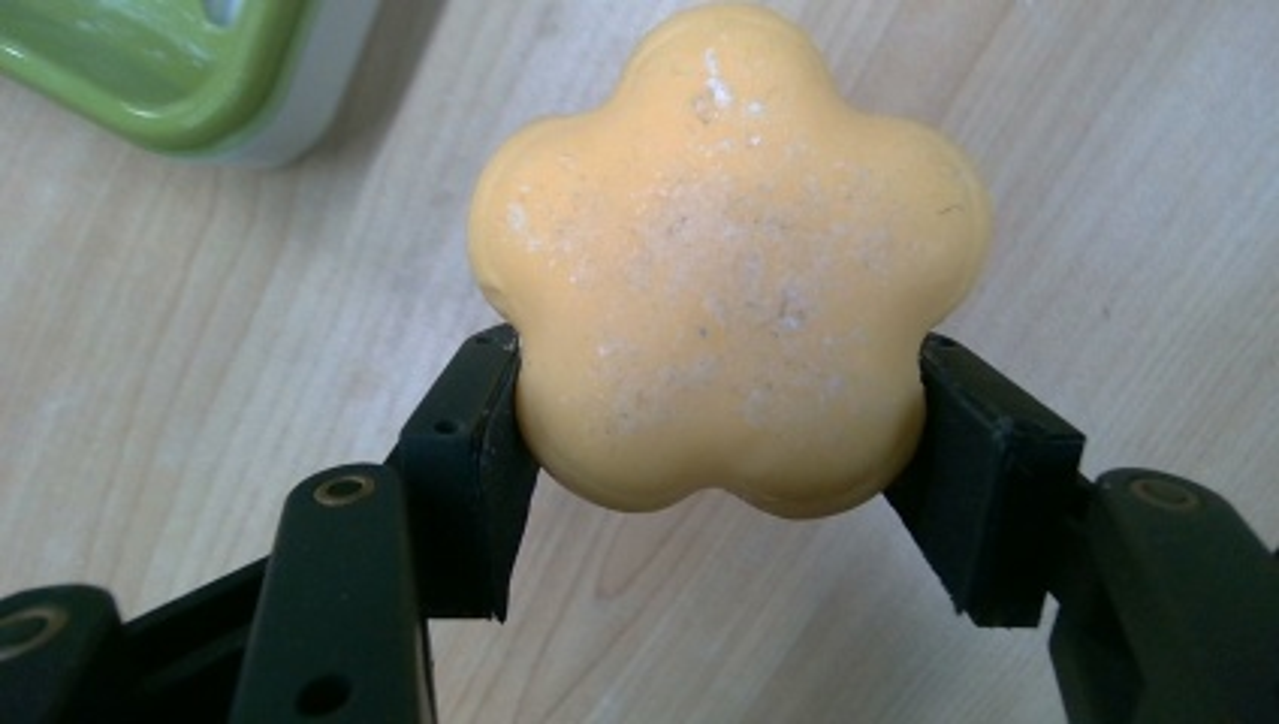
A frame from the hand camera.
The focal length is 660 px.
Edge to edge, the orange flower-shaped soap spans 0.058 m.
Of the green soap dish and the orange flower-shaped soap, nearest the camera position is the orange flower-shaped soap.
